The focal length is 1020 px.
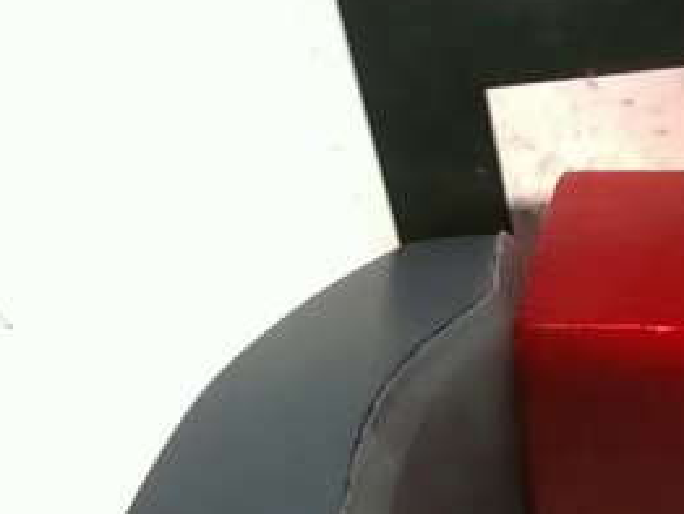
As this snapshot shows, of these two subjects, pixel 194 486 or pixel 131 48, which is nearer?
pixel 194 486

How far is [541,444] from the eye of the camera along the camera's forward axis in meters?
0.11

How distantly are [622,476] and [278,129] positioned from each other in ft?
0.24

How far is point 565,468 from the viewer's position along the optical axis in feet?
0.37

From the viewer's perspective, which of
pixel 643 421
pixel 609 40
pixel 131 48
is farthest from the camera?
pixel 131 48

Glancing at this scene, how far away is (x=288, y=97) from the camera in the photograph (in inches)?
5.94

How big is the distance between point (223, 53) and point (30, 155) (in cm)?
3.9

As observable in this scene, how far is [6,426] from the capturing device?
20.6cm

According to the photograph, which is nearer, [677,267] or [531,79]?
[677,267]

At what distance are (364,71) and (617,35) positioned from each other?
0.116 ft

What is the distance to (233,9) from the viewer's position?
0.481ft

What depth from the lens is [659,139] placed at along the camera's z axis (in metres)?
0.14

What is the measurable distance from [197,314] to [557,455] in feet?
0.26

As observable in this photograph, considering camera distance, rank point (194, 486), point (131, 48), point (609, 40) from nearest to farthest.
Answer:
point (194, 486) < point (609, 40) < point (131, 48)

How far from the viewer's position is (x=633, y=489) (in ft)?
0.37

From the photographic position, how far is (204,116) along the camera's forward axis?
0.16m

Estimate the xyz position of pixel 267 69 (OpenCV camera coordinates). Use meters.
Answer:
(-0.010, -0.026, 0.150)

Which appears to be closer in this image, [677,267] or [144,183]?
[677,267]

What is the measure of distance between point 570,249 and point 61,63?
8.3 cm

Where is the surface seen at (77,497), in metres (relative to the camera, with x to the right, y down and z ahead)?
(-0.052, 0.048, 0.211)

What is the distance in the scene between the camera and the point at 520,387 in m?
0.11

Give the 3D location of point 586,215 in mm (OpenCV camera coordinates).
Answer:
(31, -5, 129)

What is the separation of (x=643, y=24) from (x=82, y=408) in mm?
124
